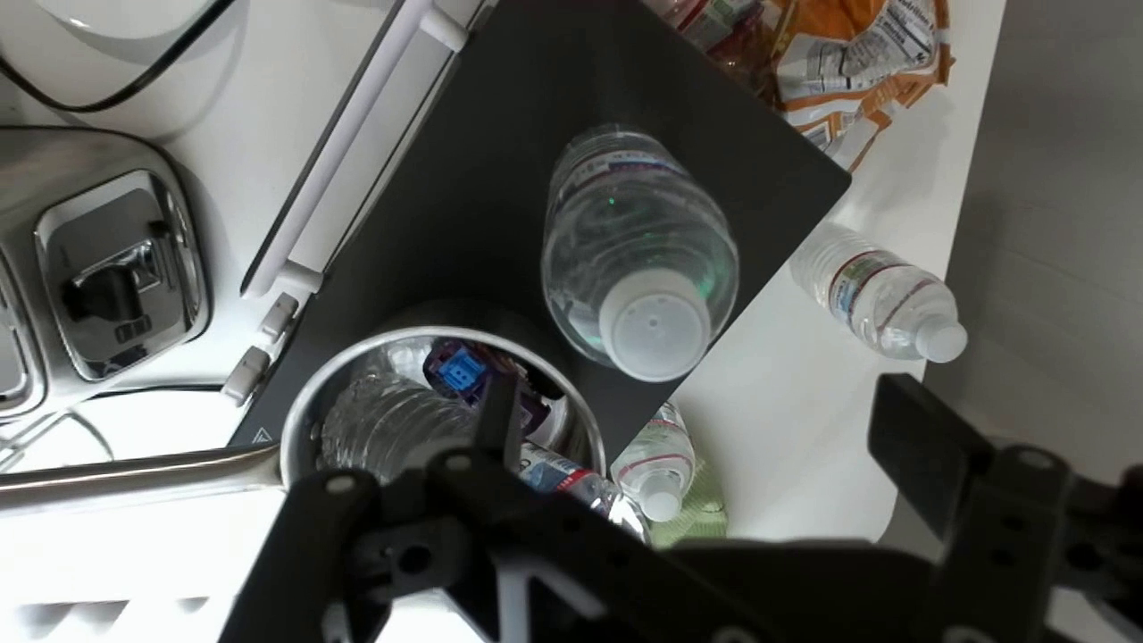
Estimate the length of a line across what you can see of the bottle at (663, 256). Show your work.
Actual size ≈ 6.1 cm
Edges: (543, 244), (739, 264)
Size in pixels = √((739 - 543)² + (264 - 244)²) = 197 px
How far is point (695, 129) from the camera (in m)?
0.33
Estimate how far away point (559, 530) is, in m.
0.09
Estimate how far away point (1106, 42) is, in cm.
88.6
